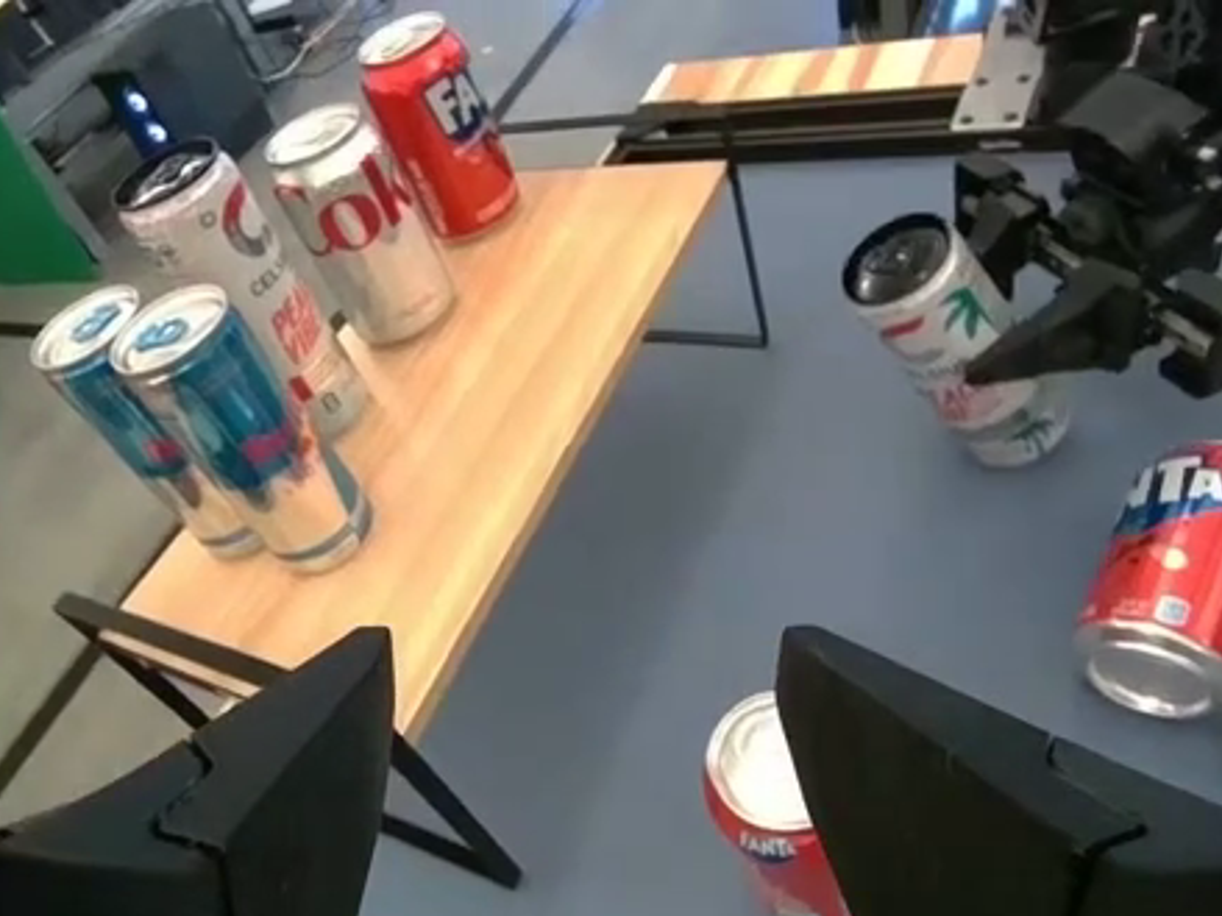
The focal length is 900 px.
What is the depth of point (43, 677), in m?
1.551
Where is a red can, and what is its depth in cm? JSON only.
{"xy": [421, 93], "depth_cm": 43.8}
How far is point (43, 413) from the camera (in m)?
2.129
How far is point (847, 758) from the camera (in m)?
0.088
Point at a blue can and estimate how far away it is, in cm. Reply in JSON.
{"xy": [187, 357], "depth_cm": 30.6}
